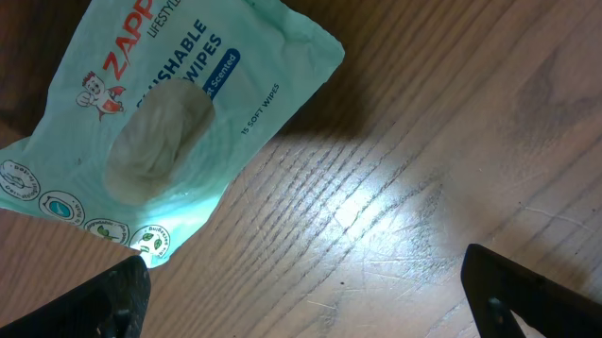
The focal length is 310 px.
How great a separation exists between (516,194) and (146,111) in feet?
0.586

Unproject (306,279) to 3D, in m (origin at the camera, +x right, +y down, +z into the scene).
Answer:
(0.003, 0.059, 0.162)

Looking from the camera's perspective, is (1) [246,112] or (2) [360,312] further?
(2) [360,312]

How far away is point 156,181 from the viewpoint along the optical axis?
0.104 meters

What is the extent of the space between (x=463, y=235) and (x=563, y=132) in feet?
0.235

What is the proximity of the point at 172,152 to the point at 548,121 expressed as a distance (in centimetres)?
17.5

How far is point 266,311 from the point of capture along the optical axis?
0.165 metres

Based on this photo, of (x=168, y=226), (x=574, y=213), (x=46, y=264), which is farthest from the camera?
(x=574, y=213)

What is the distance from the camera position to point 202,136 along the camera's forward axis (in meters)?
0.105

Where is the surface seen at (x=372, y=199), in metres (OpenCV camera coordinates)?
(0.036, 0.015, 0.153)

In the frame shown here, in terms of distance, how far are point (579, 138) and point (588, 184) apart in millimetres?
29

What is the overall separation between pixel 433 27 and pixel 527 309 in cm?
11.3

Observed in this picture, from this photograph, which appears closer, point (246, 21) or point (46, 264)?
point (246, 21)

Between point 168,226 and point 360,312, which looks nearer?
point 168,226

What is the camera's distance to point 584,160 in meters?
0.161

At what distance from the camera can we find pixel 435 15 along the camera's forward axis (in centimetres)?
13.1

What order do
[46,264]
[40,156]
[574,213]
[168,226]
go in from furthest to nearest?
1. [574,213]
2. [46,264]
3. [168,226]
4. [40,156]

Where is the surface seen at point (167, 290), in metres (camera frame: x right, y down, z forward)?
(-0.068, 0.062, 0.154)

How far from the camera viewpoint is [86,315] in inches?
2.52

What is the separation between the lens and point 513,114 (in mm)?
149

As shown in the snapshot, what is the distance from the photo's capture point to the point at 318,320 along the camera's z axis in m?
0.171

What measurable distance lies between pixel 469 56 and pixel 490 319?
11.0cm

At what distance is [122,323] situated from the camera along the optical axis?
7.7cm
